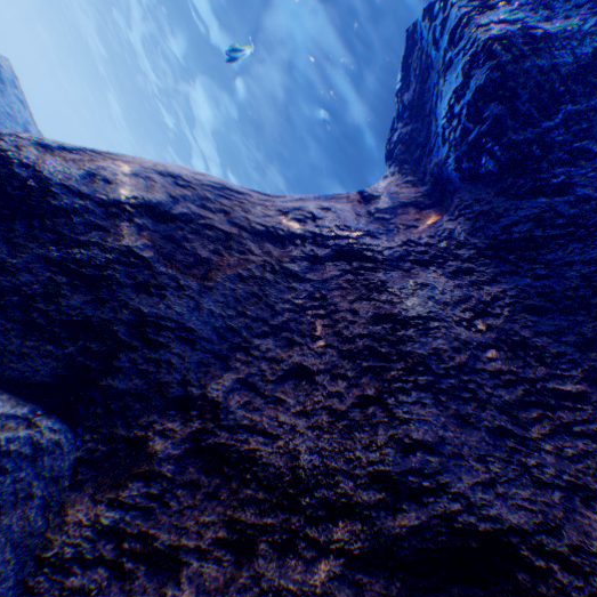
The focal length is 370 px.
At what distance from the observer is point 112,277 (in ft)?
7.56

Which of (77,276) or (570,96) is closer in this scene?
(77,276)

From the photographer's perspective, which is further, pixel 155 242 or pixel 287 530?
pixel 155 242

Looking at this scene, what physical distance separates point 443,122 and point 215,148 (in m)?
19.3

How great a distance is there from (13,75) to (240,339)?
7337 millimetres

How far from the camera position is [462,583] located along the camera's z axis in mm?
1543

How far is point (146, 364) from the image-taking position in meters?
2.24

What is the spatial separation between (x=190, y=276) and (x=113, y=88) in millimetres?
37045

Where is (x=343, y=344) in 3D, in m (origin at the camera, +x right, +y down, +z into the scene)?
(0.30, 0.30, 2.44)

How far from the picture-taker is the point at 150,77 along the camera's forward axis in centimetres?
2269

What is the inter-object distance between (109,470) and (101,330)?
768 millimetres

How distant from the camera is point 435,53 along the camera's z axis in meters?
3.24

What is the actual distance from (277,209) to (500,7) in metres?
2.34

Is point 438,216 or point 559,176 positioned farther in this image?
point 438,216

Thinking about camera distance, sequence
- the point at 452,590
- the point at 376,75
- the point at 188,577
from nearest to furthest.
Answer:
the point at 452,590 < the point at 188,577 < the point at 376,75

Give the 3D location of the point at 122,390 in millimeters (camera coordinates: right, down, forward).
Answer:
(-1007, 528, 2190)

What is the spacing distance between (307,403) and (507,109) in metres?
2.48

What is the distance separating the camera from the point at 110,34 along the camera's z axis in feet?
81.4

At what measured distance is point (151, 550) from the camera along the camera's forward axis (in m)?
1.78

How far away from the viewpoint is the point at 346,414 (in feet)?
6.95

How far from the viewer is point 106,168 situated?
2.55 m

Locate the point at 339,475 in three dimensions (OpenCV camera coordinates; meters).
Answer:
(0.21, 0.89, 1.88)

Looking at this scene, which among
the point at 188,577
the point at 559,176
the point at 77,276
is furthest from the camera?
the point at 559,176
